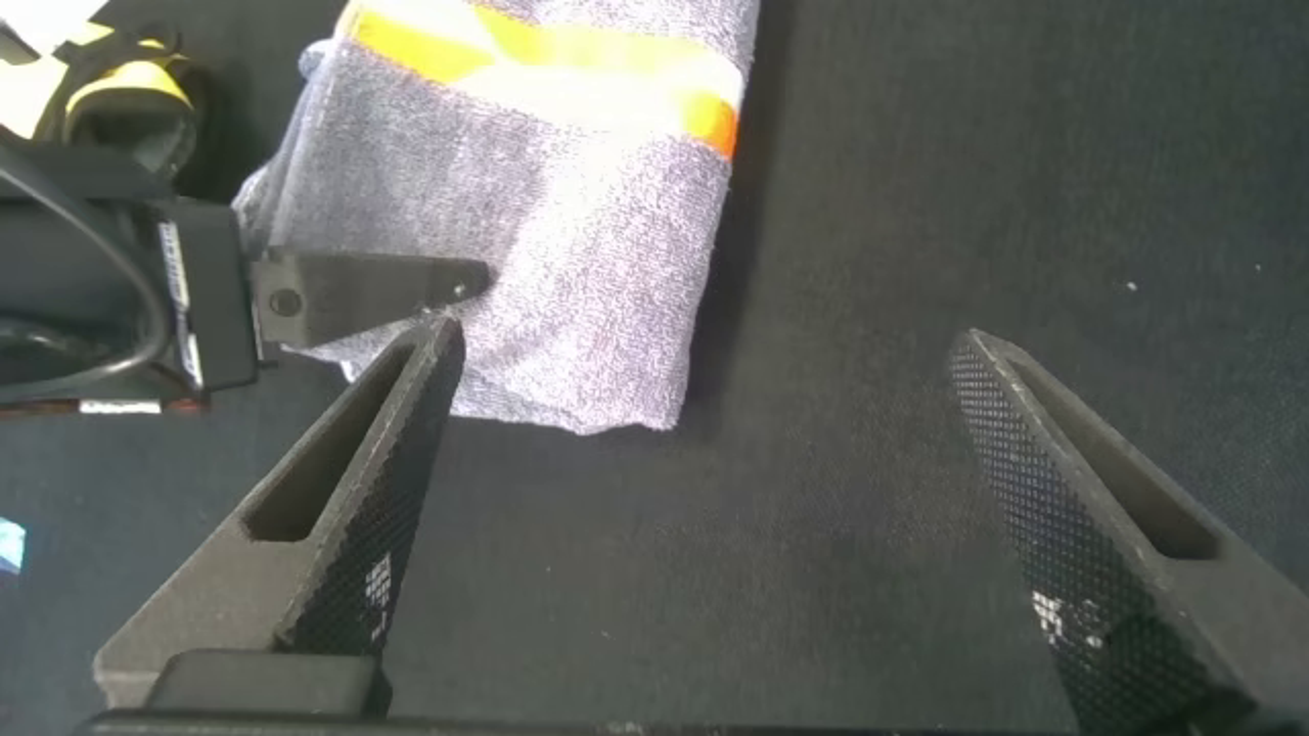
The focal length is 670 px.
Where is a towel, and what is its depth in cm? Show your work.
Position in the image: (512, 133)
Edges: (280, 147), (714, 227)
Apparent size = sqrt((714 - 280)^2 + (227 - 147)^2) = 441 px
Physical size: about 15.7 cm
Depth = focal length * physical size / apparent size = 670 * 15.7 / 441 = 23.9 cm
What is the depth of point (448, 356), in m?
0.116
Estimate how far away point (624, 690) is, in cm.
27.0
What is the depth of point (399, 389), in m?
0.103
